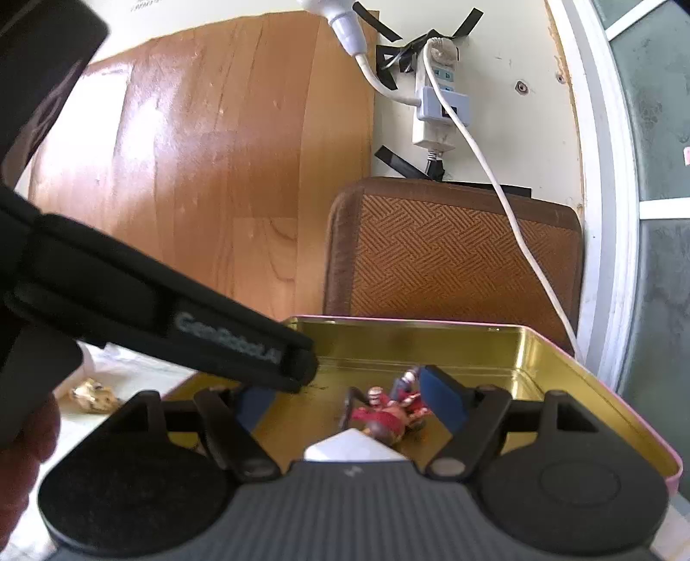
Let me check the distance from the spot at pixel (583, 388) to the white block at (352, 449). 19.9 centimeters
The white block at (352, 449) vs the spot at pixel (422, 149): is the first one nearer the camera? yes
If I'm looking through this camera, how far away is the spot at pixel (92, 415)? 22.1 centimeters
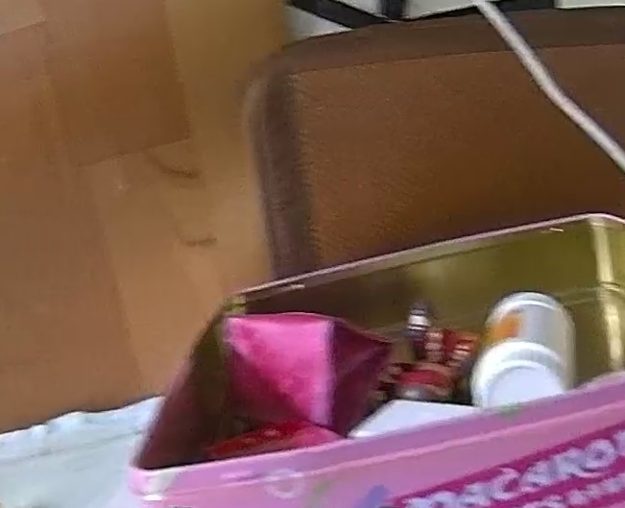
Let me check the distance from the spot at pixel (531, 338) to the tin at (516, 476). 12.1 centimeters
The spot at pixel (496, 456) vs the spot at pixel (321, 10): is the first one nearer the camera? yes
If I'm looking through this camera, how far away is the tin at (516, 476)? 24.6 centimeters
